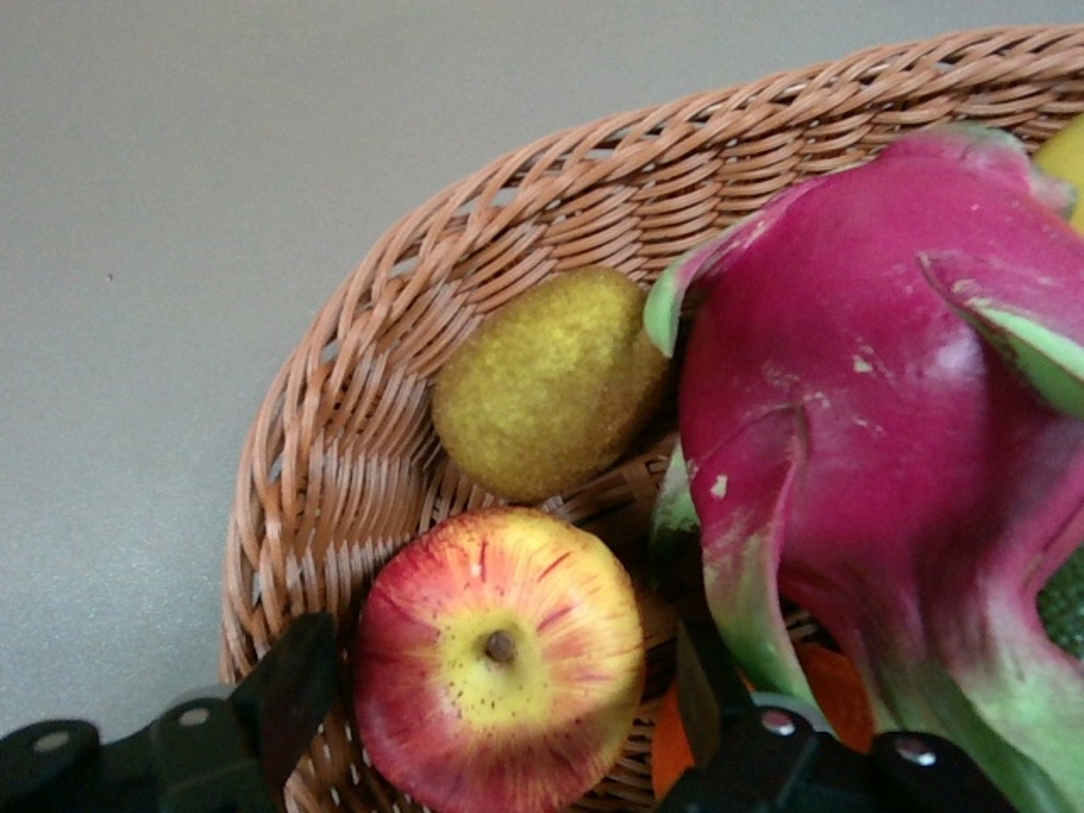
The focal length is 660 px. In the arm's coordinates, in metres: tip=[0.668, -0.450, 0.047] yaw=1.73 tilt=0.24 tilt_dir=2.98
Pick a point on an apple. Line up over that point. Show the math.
Apple: at (497, 661)
Where the gripper would land: (506, 661)
Error right in the image: about -0.002 m
Error up in the image: about 0.005 m
Image right, in the arm's axes = (cos(yaw), sin(yaw)) = (cos(1.73), sin(1.73)) = (-0.159, 0.987)
Image up, in the arm's axes = (-sin(yaw), cos(yaw)) = (-0.987, -0.159)
Move = error right * image right + error up * image up = -0.002 * (-0.159, 0.987) + 0.005 * (-0.987, -0.159) = (-0.005, -0.003) m
New position = tip + move = (0.668, -0.450) + (-0.005, -0.003) = (0.663, -0.453) m
Length of the move = sqrt((-0.005)^2 + (-0.003)^2) = 0.006 m
Lined up already (within 0.02 m)? 0.006 < 0.02, so yes
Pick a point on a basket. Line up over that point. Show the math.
Basket: at (322, 493)
Where the gripper would land: (506, 661)
Error right in the image: about -0.044 m
Error up in the image: about 0.042 m
Image right, in the arm's axes = (cos(yaw), sin(yaw)) = (cos(1.73), sin(1.73)) = (-0.159, 0.987)
Image up, in the arm's axes = (-sin(yaw), cos(yaw)) = (-0.987, -0.159)
Move = error right * image right + error up * image up = -0.044 * (-0.159, 0.987) + 0.042 * (-0.987, -0.159) = (-0.034, -0.050) m
New position = tip + move = (0.668, -0.450) + (-0.034, -0.050) = (0.634, -0.500) m
Length of the move = sqrt((-0.034)^2 + (-0.050)^2) = 0.060 m
Lined up already (within 0.02 m)? 0.060 >= 0.02, so no
